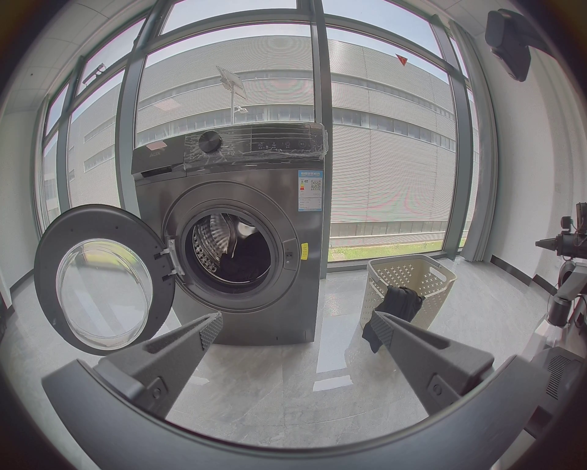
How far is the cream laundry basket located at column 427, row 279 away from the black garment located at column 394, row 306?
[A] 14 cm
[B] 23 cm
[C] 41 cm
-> [C]
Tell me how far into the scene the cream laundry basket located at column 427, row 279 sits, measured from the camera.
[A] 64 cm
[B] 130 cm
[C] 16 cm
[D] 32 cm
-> [A]
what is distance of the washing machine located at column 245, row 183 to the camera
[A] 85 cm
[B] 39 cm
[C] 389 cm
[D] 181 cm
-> [B]
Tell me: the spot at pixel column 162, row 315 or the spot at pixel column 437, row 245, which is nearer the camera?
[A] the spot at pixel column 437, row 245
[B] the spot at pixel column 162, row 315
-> [B]
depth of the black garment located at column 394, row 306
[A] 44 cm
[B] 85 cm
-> [A]
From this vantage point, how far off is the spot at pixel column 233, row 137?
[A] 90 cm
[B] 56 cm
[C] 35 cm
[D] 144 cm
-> [C]
